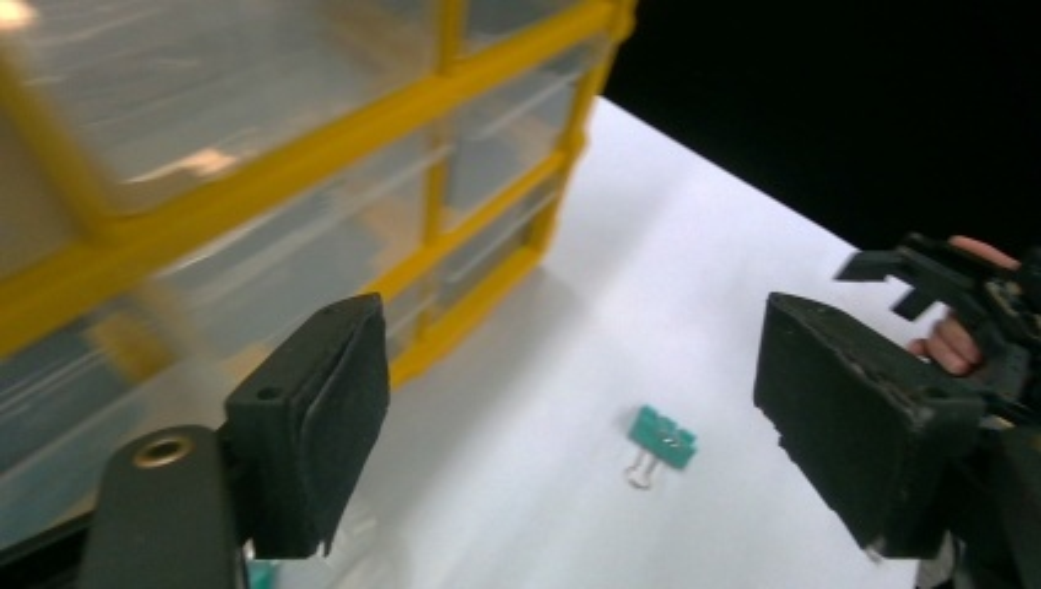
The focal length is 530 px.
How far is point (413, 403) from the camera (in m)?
0.34
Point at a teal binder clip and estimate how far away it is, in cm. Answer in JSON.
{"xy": [664, 438], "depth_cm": 35.4}
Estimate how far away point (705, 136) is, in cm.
94.8
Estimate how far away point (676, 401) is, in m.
0.39
